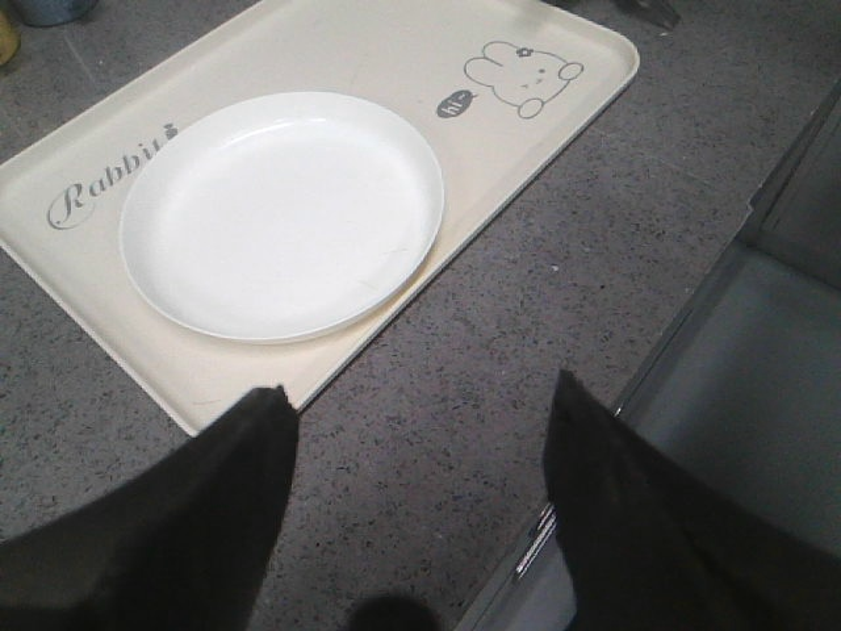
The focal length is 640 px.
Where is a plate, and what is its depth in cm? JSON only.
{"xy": [279, 220], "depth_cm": 38.4}
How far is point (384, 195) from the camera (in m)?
0.389
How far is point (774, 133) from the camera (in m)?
0.400
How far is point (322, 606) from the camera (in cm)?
27.0
